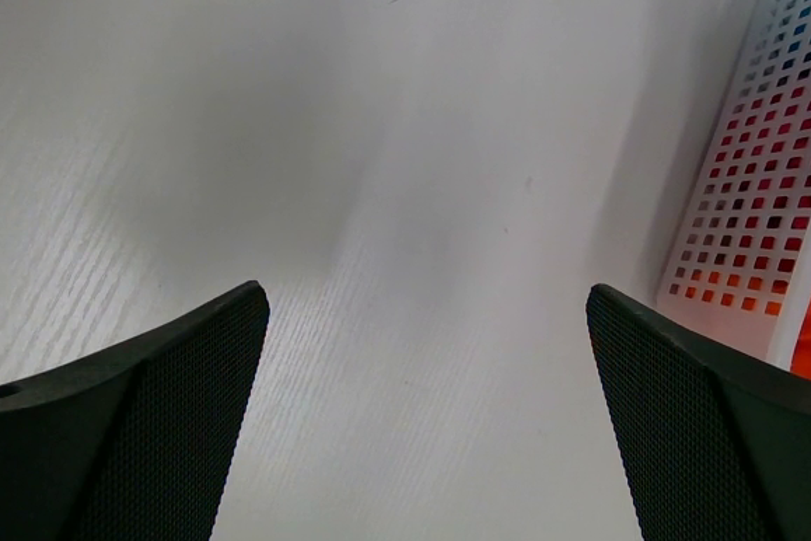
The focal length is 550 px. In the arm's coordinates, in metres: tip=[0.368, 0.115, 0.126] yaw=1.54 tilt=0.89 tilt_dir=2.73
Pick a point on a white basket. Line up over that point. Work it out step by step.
White basket: pixel (759, 219)
Going straight down, the gripper lands at: (327, 253)
Gap right in the image ≈ 0.202 m
Gap up in the image ≈ 0.015 m
Image right, in the arm's axes = (cos(yaw), sin(yaw)) = (cos(1.54), sin(1.54)) = (0.031, 1.000)
Image up, in the arm's axes = (-sin(yaw), cos(yaw)) = (-1.000, 0.031)
Move = gap right × image right + gap up × image up = 0.202 × (0.031, 1.000) + 0.015 × (-1.000, 0.031) = (-0.009, 0.202) m
Target = tip + move = (0.368, 0.115) + (-0.009, 0.202) = (0.359, 0.317) m
Length of the move = √((-0.009)² + 0.202²) = 0.202 m
Lined up already (within 0.02 m)? 0.202 ≥ 0.02, so no
